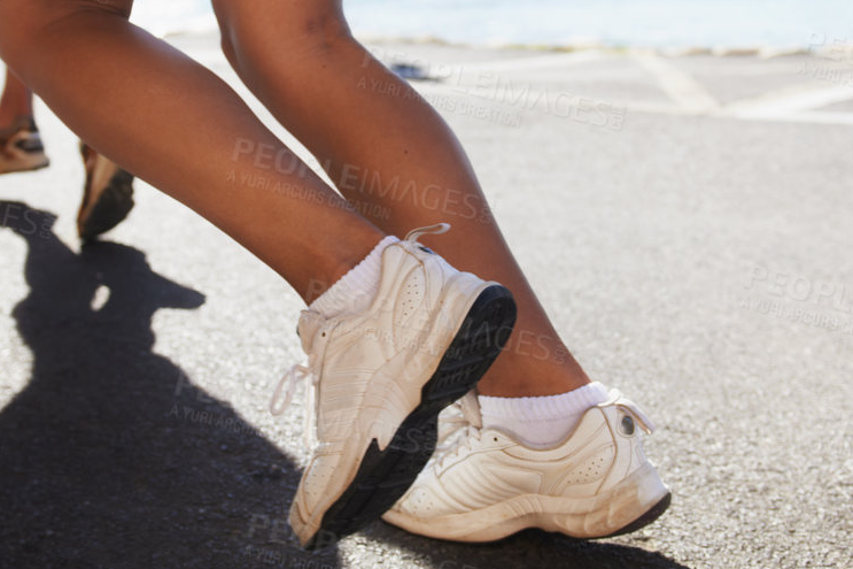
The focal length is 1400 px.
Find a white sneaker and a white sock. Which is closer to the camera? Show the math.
White sneaker: at (388, 383), depth ≈ 94.4 cm
White sock: at (543, 413), depth ≈ 105.4 cm
Comparison: 94.4 < 105.4
Answer: white sneaker
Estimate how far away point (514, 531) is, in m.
1.082
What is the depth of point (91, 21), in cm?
101.3
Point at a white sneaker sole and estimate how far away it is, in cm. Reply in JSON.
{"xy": [551, 515], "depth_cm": 105.6}
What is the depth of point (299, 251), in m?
0.974
